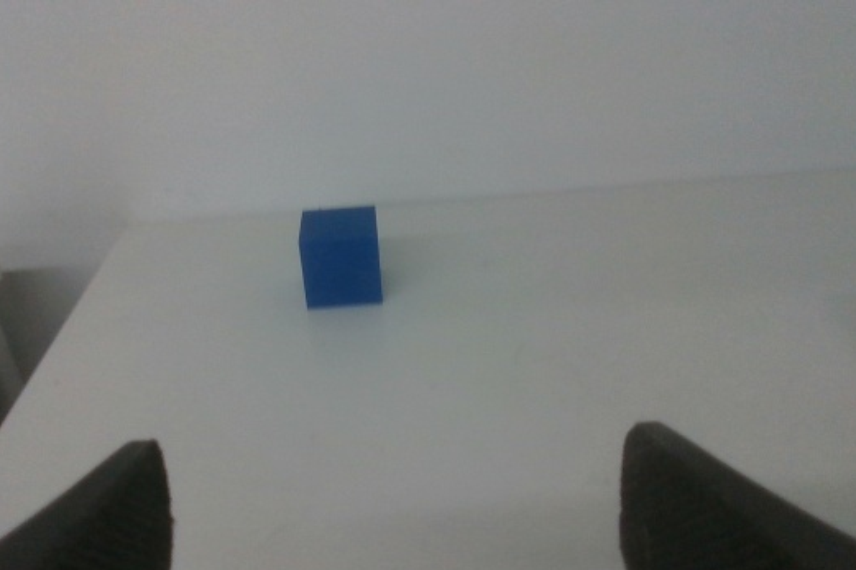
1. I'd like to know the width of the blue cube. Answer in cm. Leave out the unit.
4.9
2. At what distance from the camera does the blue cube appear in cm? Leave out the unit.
47.4
